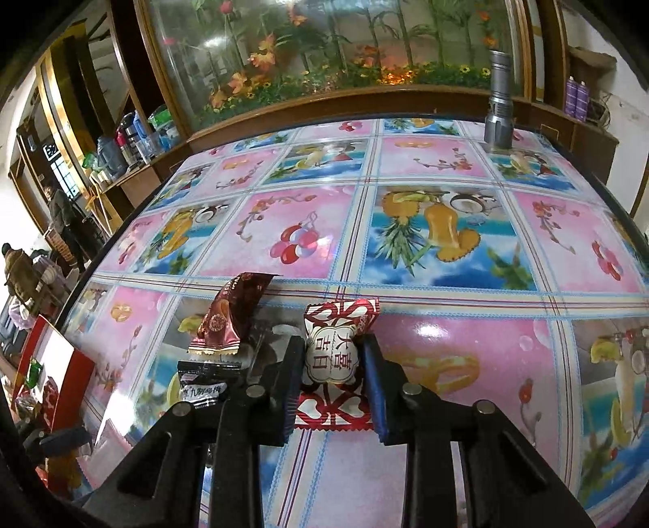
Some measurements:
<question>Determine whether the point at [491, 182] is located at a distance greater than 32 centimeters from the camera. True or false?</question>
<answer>False.</answer>
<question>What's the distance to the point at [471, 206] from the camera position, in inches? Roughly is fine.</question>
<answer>Approx. 7 inches.</answer>
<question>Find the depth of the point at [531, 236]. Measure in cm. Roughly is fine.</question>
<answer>Approx. 15 centimeters.</answer>
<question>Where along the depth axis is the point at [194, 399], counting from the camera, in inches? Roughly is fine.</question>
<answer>Approx. 4 inches.</answer>
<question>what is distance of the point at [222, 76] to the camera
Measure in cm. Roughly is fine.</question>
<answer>Approx. 85 centimeters.</answer>
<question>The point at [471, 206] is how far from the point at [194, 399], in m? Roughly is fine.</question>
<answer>Approx. 0.25 meters.</answer>
